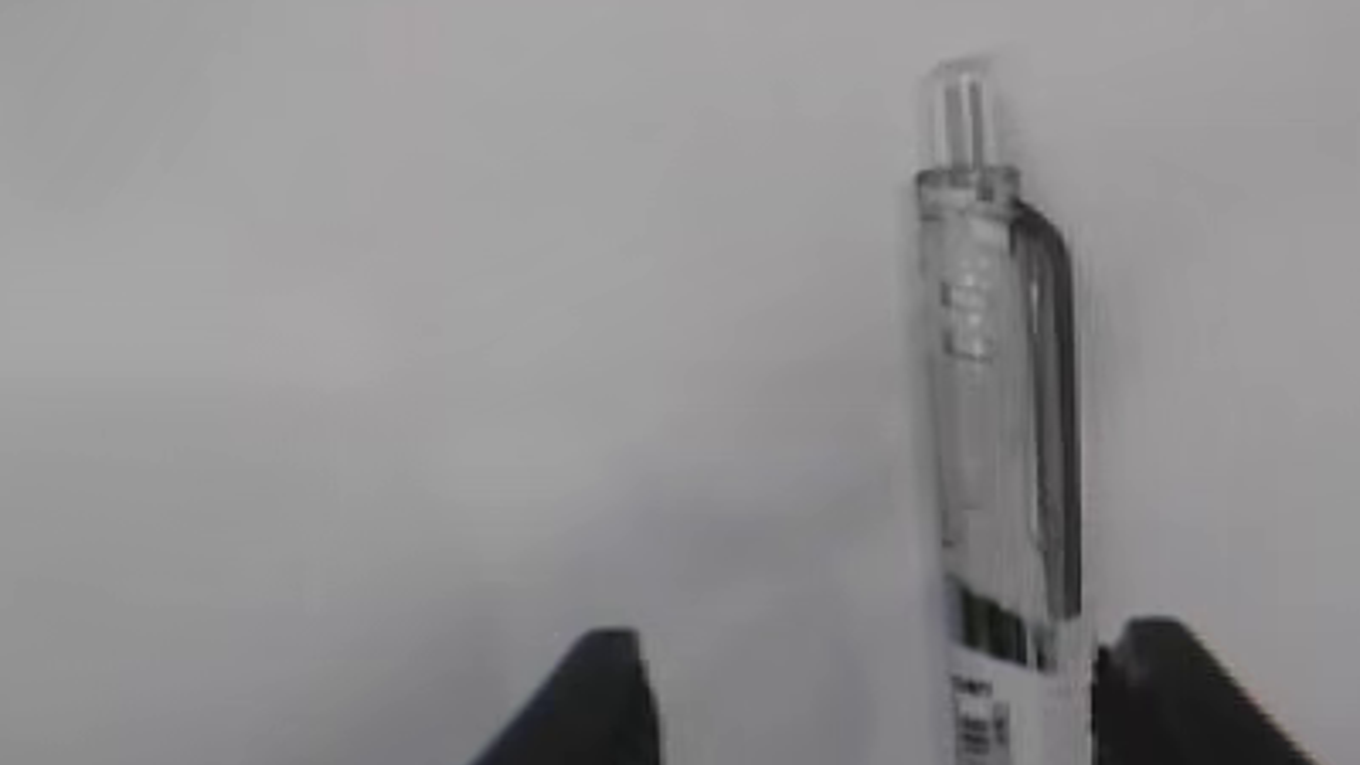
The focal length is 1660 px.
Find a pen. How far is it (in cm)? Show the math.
Pixel: (997, 317)
Edge pixels: (951, 634), (1087, 627)
Span in pixels = sqrt((1087 - 951)^2 + (634 - 627)^2) = 136 px
Real span ≈ 1.5 cm
Distance = focal length * real span / span in pixels = 1660 * 1.5 / 136 = 18.3 cm
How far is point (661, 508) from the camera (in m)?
0.185
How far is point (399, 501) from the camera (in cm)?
18.4
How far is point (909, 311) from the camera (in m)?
0.185
